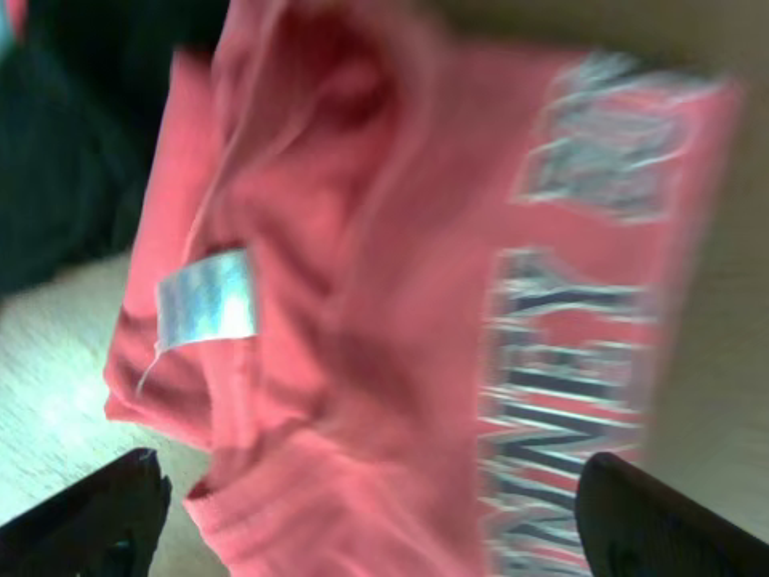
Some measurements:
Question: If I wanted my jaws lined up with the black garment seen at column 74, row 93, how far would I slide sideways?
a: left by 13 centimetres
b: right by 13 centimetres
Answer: a

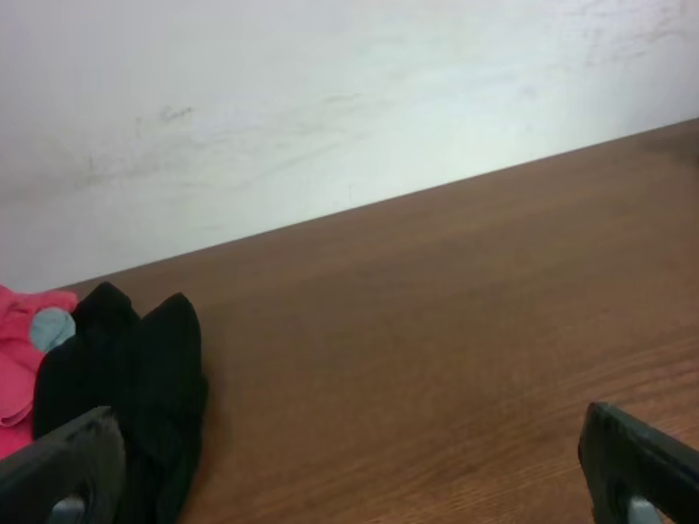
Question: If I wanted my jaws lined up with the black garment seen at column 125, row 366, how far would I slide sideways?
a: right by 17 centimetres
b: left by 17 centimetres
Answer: b

